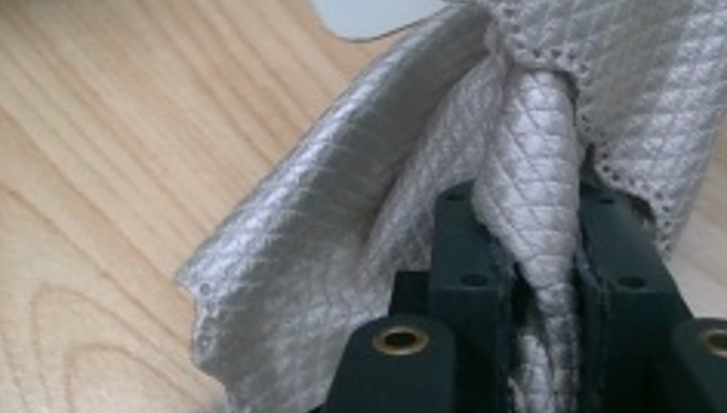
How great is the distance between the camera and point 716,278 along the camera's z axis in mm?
110

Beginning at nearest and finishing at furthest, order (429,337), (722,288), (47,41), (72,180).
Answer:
(429,337) → (722,288) → (72,180) → (47,41)

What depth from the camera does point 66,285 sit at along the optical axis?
13.2 cm

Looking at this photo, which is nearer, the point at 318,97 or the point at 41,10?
the point at 318,97

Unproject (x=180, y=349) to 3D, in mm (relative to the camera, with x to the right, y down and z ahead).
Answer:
(-31, 25, 122)

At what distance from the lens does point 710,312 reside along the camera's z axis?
4.25 inches

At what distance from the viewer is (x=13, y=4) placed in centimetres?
17.3

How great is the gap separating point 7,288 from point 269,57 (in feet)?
0.223

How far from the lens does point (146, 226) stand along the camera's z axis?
13.6cm

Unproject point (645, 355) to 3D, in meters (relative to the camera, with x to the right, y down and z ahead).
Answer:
(0.031, 0.016, 0.069)

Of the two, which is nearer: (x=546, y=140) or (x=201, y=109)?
(x=546, y=140)

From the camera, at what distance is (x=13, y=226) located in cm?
14.1

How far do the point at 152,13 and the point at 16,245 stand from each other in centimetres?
6.1

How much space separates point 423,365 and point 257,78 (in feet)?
0.327

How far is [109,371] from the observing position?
122 millimetres

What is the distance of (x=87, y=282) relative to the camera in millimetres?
132

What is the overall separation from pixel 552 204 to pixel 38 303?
97 mm

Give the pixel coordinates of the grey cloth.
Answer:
(589,16)
